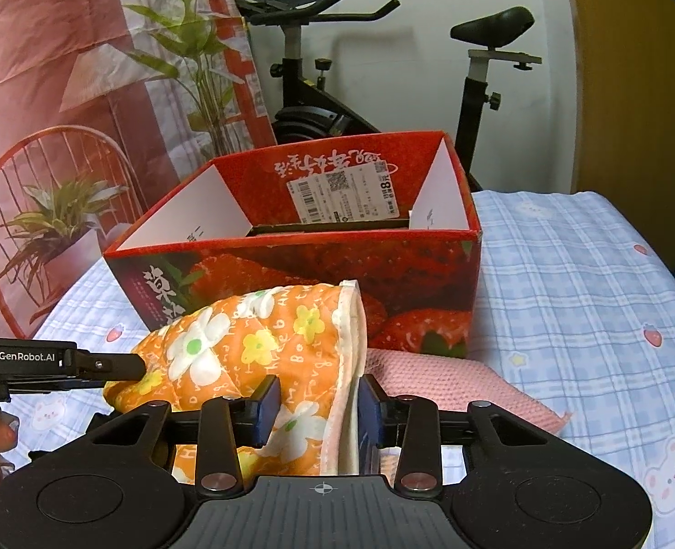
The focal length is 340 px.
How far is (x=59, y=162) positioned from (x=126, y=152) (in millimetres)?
167

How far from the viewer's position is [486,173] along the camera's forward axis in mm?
1159

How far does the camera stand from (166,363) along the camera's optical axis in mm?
165

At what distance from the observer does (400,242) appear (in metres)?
0.19

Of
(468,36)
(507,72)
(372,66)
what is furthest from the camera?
(372,66)

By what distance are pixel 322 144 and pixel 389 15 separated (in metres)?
0.99

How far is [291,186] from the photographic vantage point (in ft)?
1.38

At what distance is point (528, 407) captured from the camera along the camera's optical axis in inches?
7.01

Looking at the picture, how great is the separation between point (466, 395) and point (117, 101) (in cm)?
81.1

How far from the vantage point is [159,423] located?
2.80 inches

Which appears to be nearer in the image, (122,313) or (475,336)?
(475,336)

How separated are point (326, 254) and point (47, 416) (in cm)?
38.1

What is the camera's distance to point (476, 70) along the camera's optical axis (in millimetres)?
737

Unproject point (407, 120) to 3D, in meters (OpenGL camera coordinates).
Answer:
(0.266, 0.580, -1.172)

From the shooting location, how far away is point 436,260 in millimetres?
190

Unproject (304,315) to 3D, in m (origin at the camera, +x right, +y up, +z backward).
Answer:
(-0.015, -0.019, -0.152)

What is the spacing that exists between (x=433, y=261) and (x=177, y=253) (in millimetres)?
176

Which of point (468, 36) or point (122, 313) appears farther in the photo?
point (468, 36)

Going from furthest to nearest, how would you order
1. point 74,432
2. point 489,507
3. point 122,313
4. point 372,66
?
point 372,66 > point 122,313 > point 74,432 > point 489,507

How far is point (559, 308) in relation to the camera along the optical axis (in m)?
0.28

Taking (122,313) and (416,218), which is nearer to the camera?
(416,218)

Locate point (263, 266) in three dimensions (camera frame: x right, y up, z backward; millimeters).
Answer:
(-48, 5, -221)

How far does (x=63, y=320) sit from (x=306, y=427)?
514 mm
